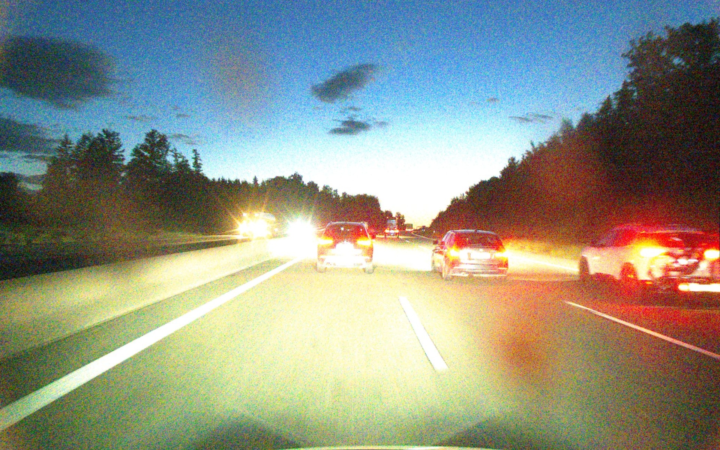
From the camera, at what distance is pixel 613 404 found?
17.6 feet

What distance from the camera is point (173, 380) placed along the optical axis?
5.93 m

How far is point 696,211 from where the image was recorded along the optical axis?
3081 centimetres

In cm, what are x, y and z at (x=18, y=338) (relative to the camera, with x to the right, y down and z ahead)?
(-397, 127, 691)

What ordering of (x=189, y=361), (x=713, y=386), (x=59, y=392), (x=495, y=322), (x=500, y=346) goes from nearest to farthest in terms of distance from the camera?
(x=59, y=392), (x=713, y=386), (x=189, y=361), (x=500, y=346), (x=495, y=322)

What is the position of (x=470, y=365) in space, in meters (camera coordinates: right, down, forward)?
(1.17, 1.54, 6.81)

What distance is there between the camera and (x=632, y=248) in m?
13.5

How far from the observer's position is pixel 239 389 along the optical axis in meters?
5.64

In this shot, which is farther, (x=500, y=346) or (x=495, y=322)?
(x=495, y=322)

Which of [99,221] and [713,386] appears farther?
[99,221]

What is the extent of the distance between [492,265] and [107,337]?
31.5 feet

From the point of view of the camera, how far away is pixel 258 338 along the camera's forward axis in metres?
8.16

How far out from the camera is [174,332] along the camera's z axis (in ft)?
27.7

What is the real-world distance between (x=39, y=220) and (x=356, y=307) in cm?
5388

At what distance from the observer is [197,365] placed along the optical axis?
21.4ft

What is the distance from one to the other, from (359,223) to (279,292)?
4.19 m

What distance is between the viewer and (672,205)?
3488 cm

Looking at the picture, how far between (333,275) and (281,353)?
11251 mm

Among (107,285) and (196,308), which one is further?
(196,308)

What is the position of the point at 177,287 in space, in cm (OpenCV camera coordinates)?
(-404, 135, 1300)

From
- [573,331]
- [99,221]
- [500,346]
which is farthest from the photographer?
[99,221]

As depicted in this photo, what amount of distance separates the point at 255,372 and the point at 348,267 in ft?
34.1

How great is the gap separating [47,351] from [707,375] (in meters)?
7.46
